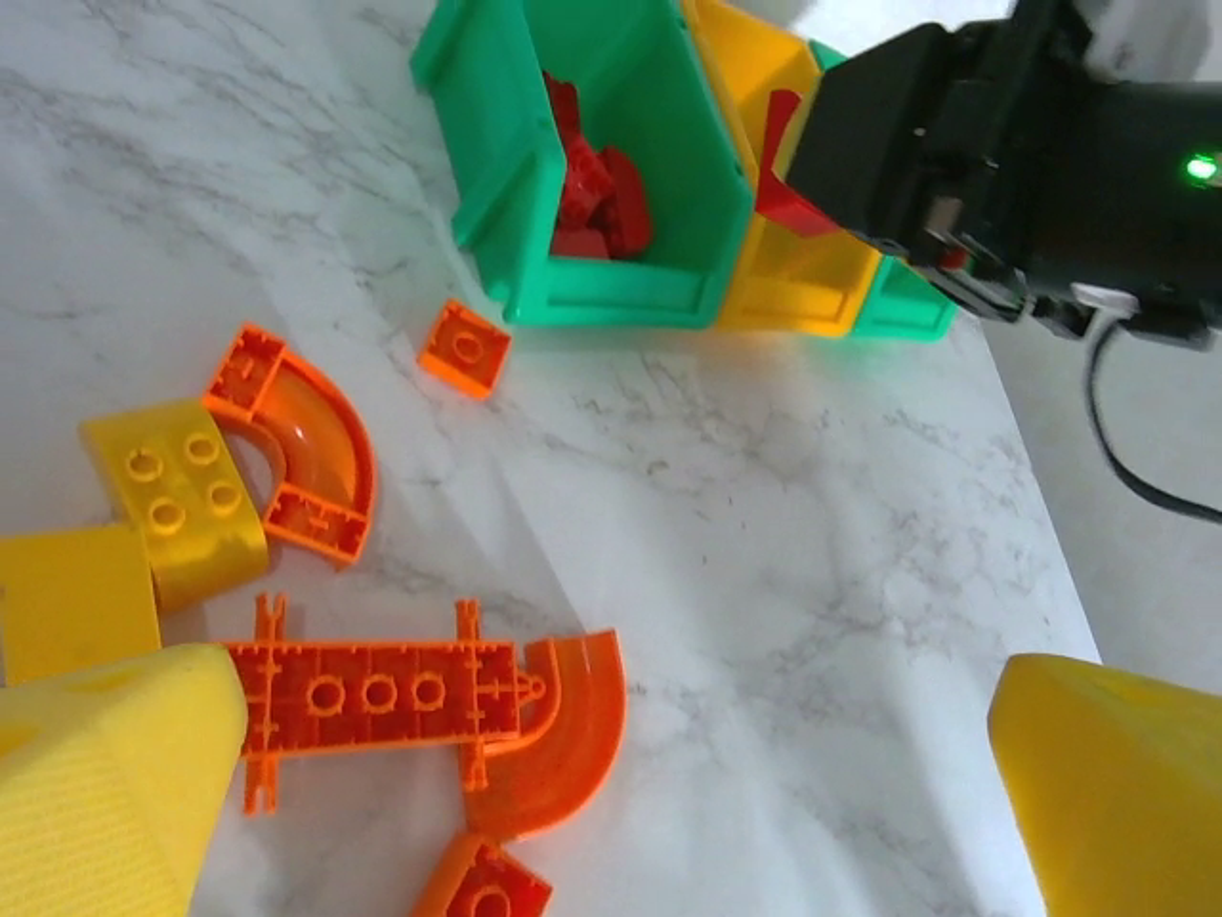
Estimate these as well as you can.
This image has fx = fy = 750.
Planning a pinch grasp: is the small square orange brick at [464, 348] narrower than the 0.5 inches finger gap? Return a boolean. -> false
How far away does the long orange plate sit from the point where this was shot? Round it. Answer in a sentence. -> In camera coordinates, the long orange plate has a depth of 9 inches.
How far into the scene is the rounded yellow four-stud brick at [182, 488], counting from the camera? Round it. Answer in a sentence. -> The z-distance from the camera to the rounded yellow four-stud brick at [182, 488] is 9 inches.
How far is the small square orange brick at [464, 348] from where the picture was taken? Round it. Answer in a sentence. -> The depth at the small square orange brick at [464, 348] is 12 inches.
